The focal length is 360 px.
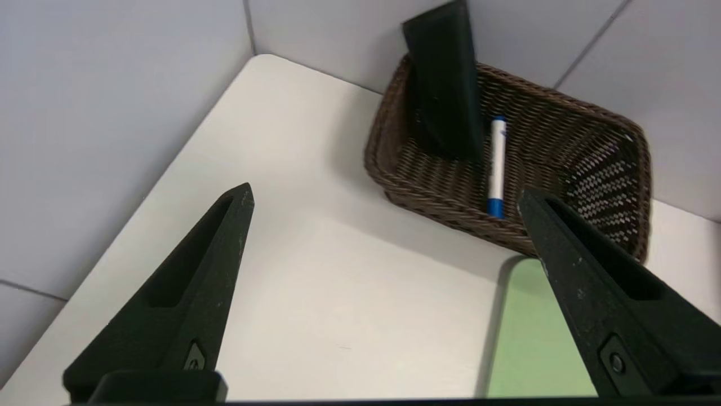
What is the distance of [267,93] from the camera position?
0.511m

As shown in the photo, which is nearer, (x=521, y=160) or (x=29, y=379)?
(x=29, y=379)

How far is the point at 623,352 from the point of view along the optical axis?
0.075 metres

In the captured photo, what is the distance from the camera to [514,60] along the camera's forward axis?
41.5cm

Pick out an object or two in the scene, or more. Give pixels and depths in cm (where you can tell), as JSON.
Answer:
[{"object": "black pouch", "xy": [445, 84], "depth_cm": 39.4}, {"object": "blue cap", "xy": [495, 208]}]

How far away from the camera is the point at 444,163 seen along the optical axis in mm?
488

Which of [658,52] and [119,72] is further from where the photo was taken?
[658,52]

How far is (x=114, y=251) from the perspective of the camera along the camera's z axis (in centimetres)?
39.2

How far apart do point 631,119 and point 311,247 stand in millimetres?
403

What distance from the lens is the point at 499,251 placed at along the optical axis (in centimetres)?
44.0

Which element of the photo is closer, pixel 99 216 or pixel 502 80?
pixel 99 216

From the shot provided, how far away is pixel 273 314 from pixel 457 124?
11.41 inches

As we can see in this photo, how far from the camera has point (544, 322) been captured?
15.98 inches

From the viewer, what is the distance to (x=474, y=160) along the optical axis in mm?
433

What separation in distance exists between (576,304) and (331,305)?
32.3cm

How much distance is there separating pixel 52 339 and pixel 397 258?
35.7 centimetres

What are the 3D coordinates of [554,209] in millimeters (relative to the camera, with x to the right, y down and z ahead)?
(58, 1, 107)

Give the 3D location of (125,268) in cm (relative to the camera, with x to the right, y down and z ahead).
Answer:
(-25.1, 6.7, 38.6)
